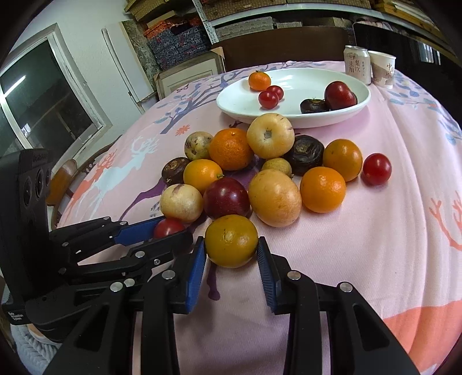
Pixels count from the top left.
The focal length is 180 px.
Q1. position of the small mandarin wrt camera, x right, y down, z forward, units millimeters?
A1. (53, -224, 289)

